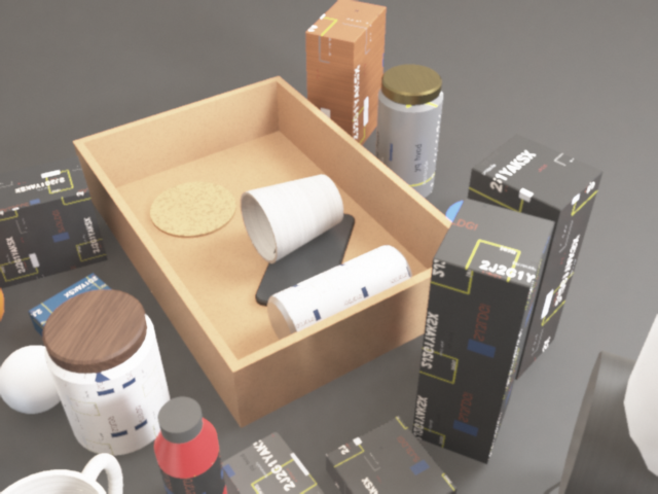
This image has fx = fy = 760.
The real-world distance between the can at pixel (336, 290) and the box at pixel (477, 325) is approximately 19.0 cm.
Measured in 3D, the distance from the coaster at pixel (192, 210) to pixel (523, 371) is 39.8 cm.
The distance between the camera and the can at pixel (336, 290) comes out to 68.6 cm.
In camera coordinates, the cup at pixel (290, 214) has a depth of 74.9 cm.
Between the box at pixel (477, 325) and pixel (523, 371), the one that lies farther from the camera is pixel (523, 371).
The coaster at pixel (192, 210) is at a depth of 85.1 cm.
